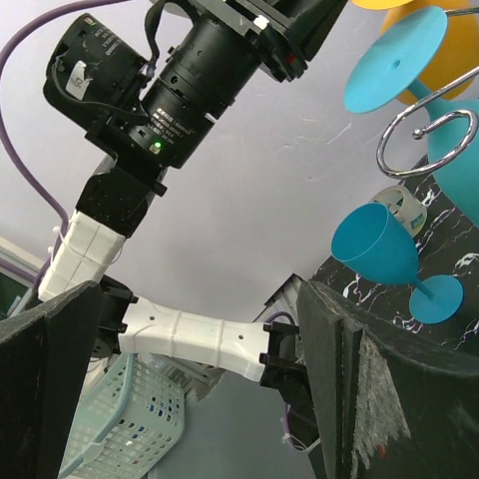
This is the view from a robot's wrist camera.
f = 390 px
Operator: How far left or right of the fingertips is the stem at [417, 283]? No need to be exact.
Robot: right by 262 mm
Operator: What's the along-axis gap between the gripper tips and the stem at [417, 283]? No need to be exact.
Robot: 189 mm
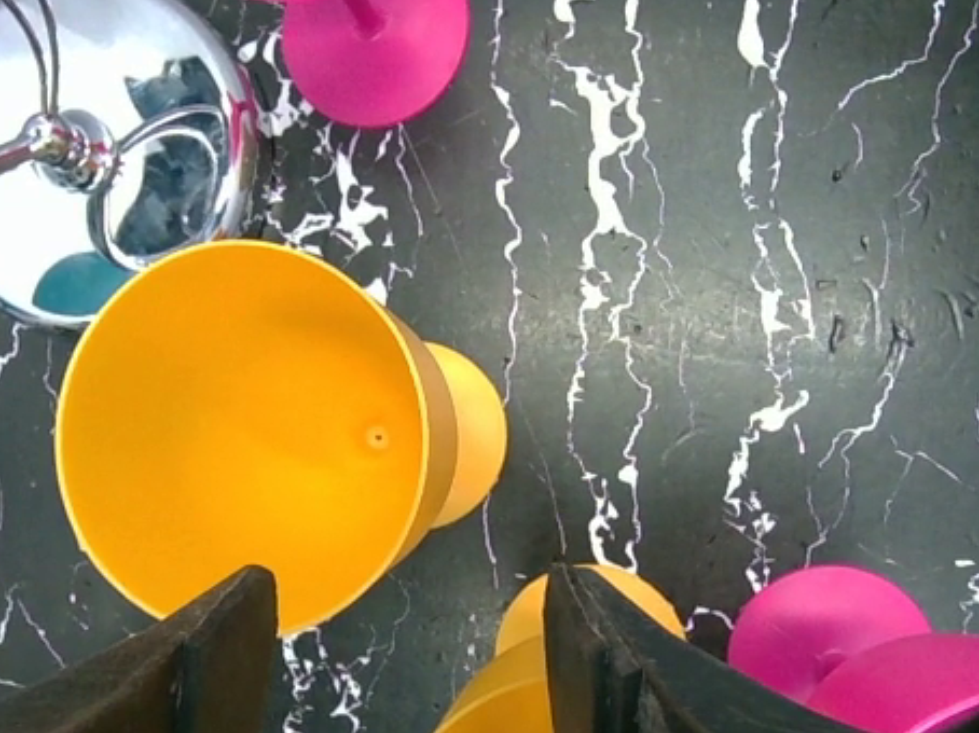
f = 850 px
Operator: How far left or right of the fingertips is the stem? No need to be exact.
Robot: left by 19 mm
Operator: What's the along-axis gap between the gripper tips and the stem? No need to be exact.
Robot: 251 mm
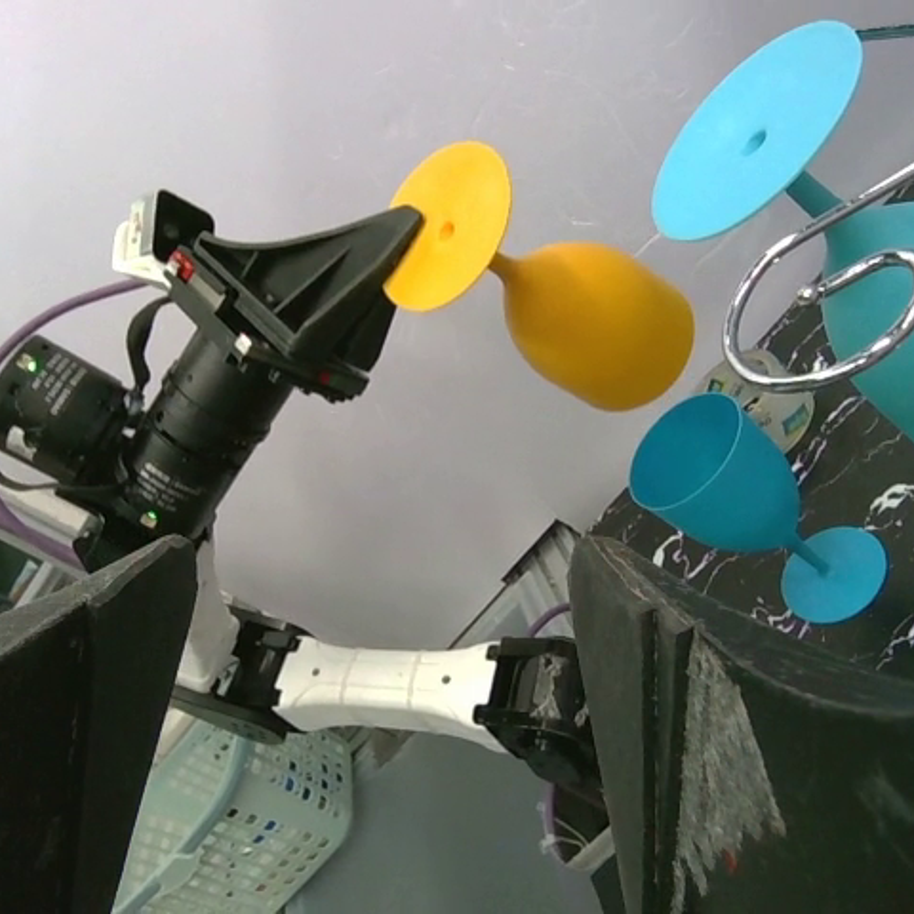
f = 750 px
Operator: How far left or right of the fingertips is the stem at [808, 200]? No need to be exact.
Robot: right by 136 mm
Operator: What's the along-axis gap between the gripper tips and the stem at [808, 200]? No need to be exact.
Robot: 136 mm
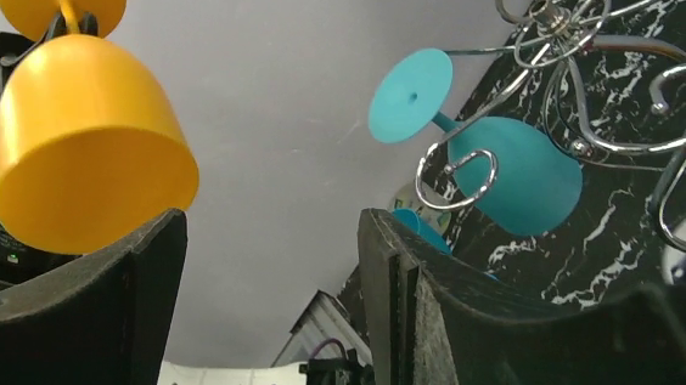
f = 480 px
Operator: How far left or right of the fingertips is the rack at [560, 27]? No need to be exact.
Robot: right by 157 mm
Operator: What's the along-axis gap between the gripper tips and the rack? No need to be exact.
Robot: 142 mm
